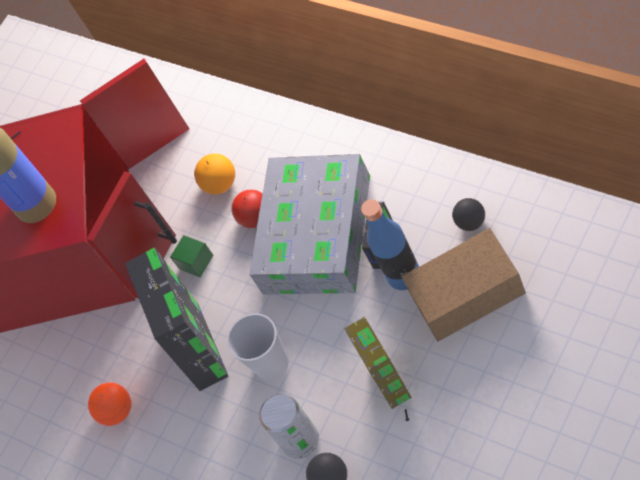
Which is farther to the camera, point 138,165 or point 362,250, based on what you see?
point 138,165

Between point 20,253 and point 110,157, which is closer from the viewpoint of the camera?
point 20,253

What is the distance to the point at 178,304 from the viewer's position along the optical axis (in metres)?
2.426

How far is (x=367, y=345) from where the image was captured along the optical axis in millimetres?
2354

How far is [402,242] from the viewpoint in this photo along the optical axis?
246.0 cm

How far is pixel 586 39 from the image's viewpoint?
3574mm

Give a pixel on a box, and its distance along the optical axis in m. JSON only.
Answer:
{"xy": [310, 225], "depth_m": 2.591}

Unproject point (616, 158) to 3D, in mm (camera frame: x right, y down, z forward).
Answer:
(538, -148, 2742)

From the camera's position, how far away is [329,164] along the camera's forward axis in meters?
2.641

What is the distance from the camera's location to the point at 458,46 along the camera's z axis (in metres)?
2.664

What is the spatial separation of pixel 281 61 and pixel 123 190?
63.0cm

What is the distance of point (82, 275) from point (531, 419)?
0.809 m

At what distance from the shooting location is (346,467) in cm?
240.3

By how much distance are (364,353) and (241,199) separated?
1.498 ft

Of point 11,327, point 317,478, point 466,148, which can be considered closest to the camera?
point 317,478

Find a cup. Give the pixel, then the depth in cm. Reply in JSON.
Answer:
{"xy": [256, 343], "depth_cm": 255.7}

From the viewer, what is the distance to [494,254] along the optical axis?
246.8cm

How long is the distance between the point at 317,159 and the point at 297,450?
0.528 meters

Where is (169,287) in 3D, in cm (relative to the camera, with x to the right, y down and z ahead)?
(-24.3, 7.7, 244.3)
